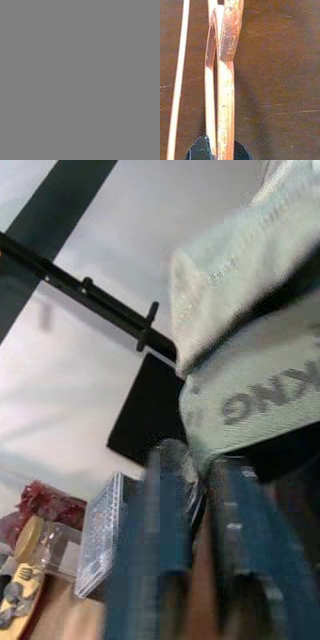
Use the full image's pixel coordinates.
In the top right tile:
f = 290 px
Seen from the camera, the point at (264, 65) lies at a depth of 272 millimeters.
The depth at the point at (259, 34) is 309 millimeters.
In this image, the depth of the point at (260, 3) is roughly 354 millimeters.
The estimated distance from the point at (264, 65) to the point at (260, 3) is 112 millimeters.
The distance from the camera to the point at (163, 18) is 395 millimeters.
The point at (227, 127) is at a depth of 77 millimeters.
Between the point at (290, 65) and the point at (259, 7), the one closer to the camera is the point at (290, 65).
